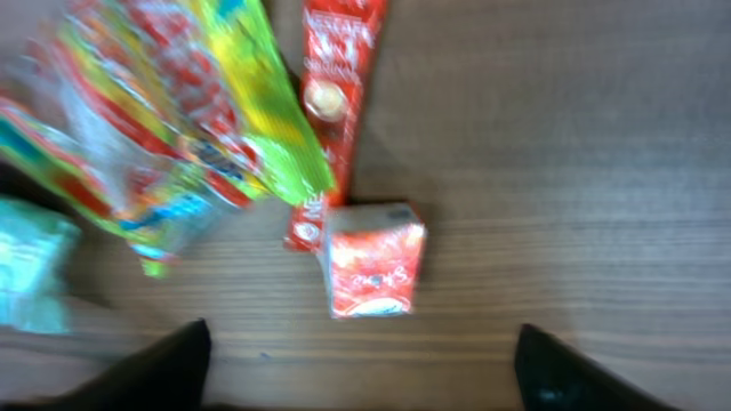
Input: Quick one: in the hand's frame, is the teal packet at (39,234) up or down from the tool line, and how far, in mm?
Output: It's 38 mm down.
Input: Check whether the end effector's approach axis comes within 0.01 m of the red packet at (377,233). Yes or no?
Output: no
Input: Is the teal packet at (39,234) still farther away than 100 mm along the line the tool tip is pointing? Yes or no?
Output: yes
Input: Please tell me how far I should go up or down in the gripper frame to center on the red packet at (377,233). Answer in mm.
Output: Move 23 mm down.
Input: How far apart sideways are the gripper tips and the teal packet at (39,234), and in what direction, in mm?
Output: It's 197 mm to the left.
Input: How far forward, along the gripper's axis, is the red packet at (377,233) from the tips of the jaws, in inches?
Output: Around 3.9 in to go.
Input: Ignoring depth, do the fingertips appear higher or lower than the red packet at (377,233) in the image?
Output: The fingertips are lower in the image.
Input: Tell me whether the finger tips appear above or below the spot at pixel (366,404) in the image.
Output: In the image, the finger tips are above the spot at pixel (366,404).
